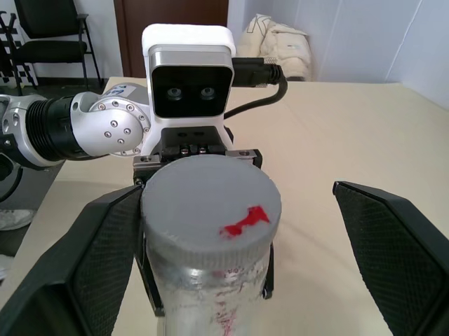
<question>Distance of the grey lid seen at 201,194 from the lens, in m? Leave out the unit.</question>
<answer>0.092</answer>
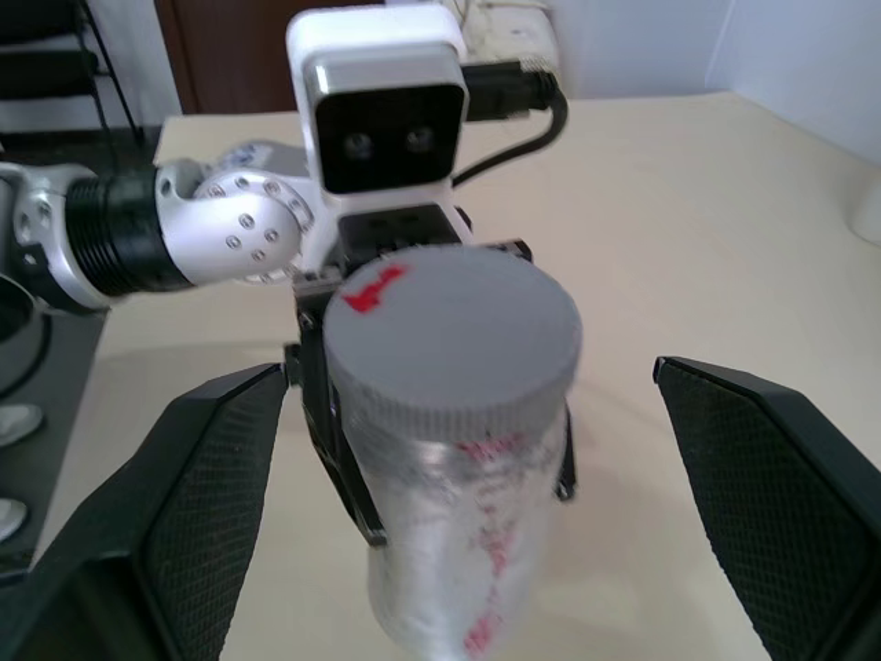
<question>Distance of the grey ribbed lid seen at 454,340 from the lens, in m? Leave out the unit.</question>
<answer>0.097</answer>
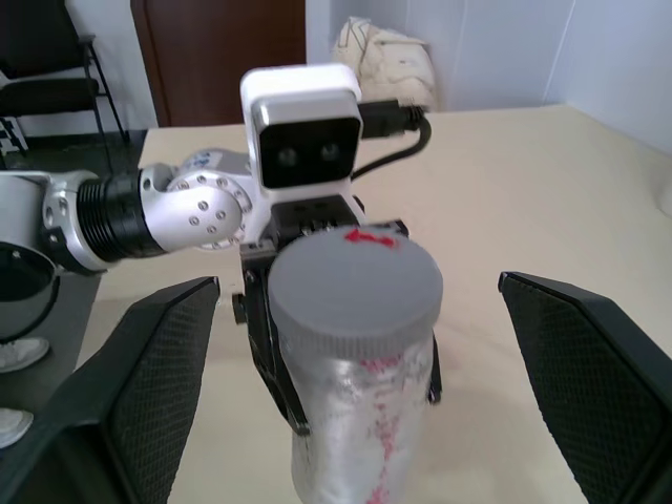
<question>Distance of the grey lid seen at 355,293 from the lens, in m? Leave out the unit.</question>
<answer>0.104</answer>
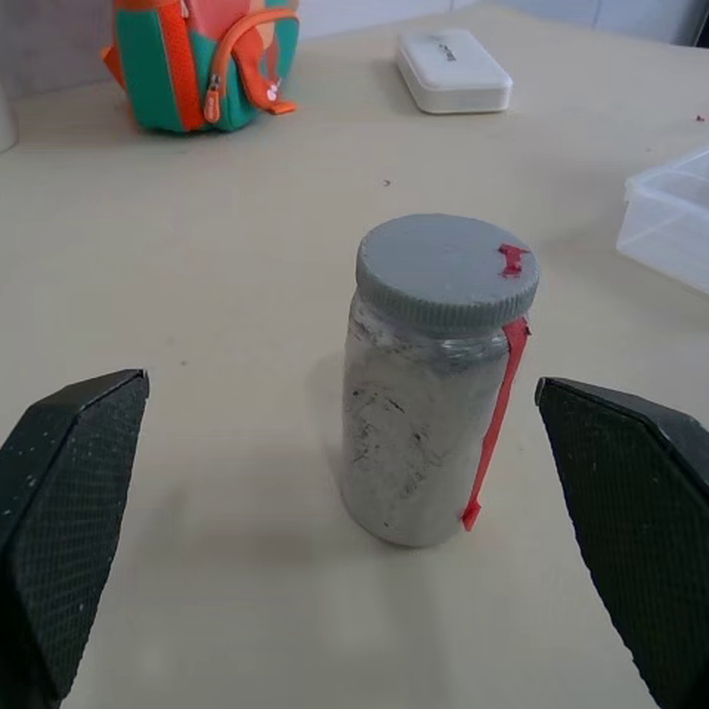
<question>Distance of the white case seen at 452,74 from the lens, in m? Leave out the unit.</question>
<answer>0.553</answer>
